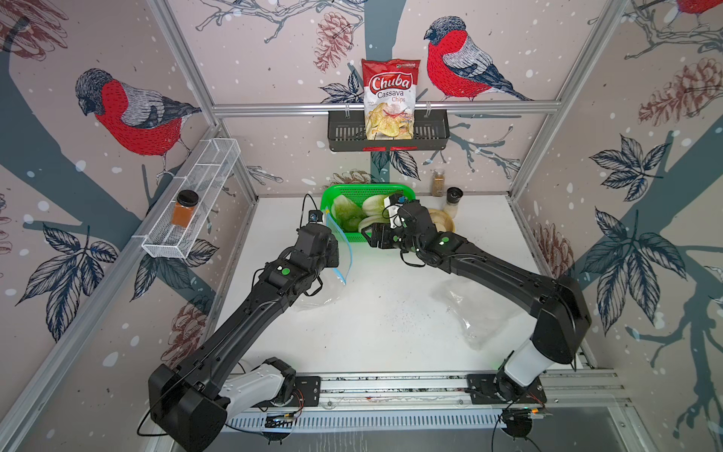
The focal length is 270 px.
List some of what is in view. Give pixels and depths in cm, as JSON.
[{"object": "orange spice jar black lid", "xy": [187, 200], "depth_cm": 67.3}, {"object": "red cassava chips bag", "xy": [389, 84], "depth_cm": 86.4}, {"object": "glass spice shaker", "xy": [438, 176], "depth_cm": 120.4}, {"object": "aluminium base rail", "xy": [400, 402], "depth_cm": 73.6}, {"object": "black top pepper grinder", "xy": [454, 194], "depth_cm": 107.7}]
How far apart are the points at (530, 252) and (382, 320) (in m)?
0.635
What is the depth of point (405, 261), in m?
0.702
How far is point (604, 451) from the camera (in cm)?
68.2
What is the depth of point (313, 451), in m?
0.671
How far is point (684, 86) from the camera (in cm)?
59.4
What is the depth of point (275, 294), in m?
0.494
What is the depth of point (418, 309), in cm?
90.4
